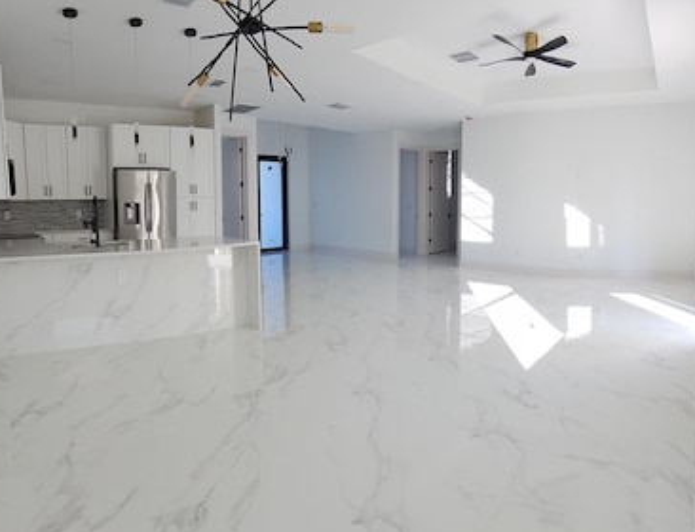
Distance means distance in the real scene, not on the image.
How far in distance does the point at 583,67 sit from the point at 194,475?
304 inches

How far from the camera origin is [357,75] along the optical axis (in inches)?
315

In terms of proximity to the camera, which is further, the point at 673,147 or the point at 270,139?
the point at 270,139

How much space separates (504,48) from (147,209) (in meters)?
4.90

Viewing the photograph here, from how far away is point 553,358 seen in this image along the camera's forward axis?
5205mm

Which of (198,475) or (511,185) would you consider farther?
(511,185)

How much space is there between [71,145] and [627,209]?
26.3 ft

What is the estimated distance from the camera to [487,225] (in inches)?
462

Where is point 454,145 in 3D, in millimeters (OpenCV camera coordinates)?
(2121, -2336, 13525)

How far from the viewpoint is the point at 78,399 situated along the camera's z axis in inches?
165

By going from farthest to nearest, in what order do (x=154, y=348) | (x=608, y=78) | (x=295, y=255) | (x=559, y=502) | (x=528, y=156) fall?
1. (x=295, y=255)
2. (x=528, y=156)
3. (x=608, y=78)
4. (x=154, y=348)
5. (x=559, y=502)

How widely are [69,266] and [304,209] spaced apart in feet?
31.7

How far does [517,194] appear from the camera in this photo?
11.3m

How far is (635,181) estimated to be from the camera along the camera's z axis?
10195 mm

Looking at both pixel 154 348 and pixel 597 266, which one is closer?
pixel 154 348

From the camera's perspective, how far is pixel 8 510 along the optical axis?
274 centimetres

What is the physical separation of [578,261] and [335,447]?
8259mm

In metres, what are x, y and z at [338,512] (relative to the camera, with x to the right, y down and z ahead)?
(-0.03, 1.00, 2.68)

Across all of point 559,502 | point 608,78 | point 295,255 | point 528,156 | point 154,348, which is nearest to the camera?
point 559,502

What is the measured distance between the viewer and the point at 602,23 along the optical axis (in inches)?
270

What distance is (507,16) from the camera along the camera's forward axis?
651 cm

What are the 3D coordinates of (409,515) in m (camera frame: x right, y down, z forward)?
(0.25, 1.00, 2.64)

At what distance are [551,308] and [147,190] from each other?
5.39 metres
